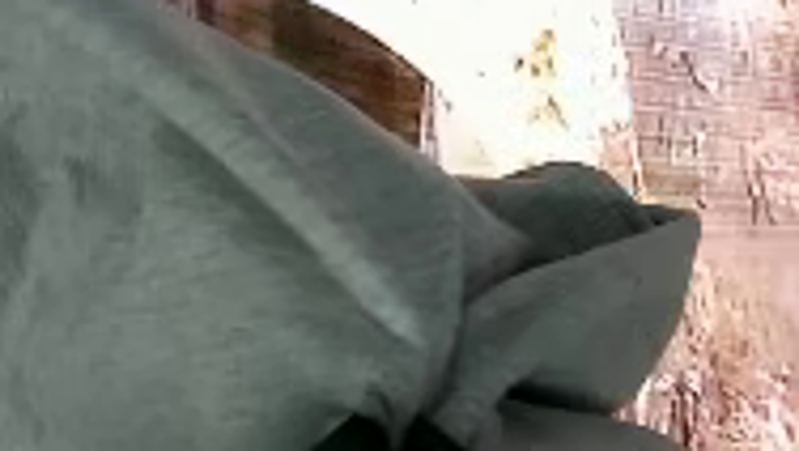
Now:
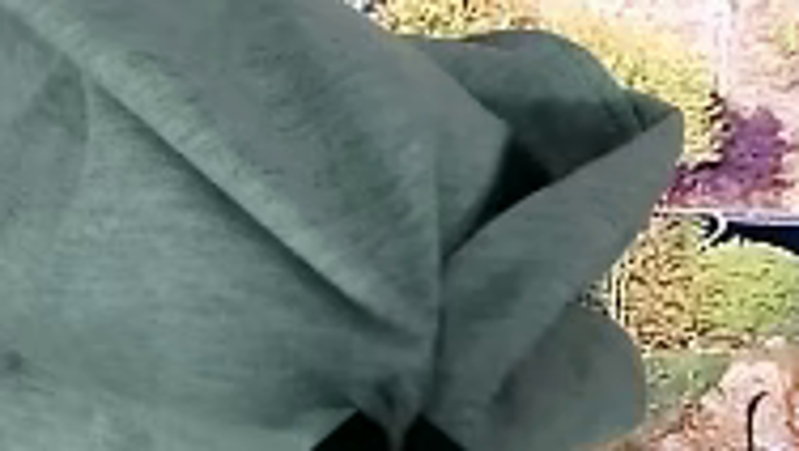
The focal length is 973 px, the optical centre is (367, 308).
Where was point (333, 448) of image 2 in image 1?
on the gripper
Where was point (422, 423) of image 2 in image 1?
on the gripper
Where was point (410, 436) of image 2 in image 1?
on the gripper
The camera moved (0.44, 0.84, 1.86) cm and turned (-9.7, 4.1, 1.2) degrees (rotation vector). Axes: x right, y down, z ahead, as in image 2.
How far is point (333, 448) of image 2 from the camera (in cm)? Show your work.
Match in image 1: it moves with the camera, so can't triangulate
Depth ≈ 14.5 cm
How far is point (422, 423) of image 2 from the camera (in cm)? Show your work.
Match in image 1: it moves with the camera, so can't triangulate
Depth ≈ 15.6 cm
